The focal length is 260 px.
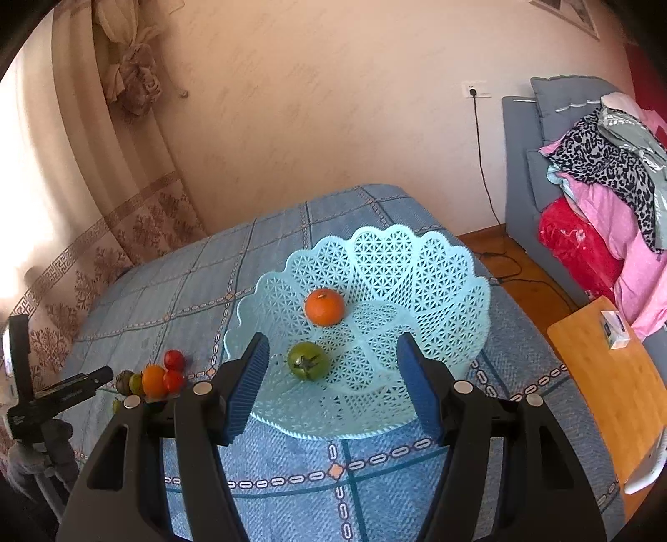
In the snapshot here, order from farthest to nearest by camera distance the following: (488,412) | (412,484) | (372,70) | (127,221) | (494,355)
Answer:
1. (372,70)
2. (127,221)
3. (494,355)
4. (412,484)
5. (488,412)

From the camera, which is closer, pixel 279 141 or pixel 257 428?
pixel 257 428

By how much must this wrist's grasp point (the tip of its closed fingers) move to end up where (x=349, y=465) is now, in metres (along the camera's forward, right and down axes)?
(0.011, 0.012, 0.096)

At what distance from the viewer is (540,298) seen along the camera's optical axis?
0.94m

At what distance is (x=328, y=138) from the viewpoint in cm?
103.2

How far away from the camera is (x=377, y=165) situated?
1119 mm

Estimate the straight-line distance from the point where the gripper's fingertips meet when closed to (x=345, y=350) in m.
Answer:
0.10

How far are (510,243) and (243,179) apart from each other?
155.3 cm

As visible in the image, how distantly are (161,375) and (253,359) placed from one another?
228mm

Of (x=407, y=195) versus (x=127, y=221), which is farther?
(x=127, y=221)

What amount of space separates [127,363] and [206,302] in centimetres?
17.2

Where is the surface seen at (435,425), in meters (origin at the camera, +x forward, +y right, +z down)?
(0.064, 0.032, 0.047)

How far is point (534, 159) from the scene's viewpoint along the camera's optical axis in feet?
2.89

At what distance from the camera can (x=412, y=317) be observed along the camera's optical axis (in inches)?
8.87

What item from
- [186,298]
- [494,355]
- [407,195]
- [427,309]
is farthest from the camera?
[407,195]

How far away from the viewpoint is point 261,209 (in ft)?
3.93

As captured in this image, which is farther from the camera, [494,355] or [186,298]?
[186,298]

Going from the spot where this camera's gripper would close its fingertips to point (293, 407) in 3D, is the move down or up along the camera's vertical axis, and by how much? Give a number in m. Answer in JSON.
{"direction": "down", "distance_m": 0.060}

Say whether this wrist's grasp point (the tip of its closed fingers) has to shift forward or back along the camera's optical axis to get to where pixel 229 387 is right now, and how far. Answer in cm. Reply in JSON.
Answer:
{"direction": "back", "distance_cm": 5.3}

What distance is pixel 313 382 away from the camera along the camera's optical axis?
0.655 feet

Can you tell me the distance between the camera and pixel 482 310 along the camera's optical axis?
14.7 centimetres

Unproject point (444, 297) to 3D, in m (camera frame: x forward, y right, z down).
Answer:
(0.204, 0.097, 0.021)

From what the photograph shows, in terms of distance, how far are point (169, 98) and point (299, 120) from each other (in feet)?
2.17

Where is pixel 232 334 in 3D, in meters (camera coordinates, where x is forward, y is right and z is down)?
(0.209, -0.086, 0.054)

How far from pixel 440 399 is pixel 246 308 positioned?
0.20 metres

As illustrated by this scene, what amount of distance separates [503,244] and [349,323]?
4.957 feet

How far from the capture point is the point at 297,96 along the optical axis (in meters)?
0.91
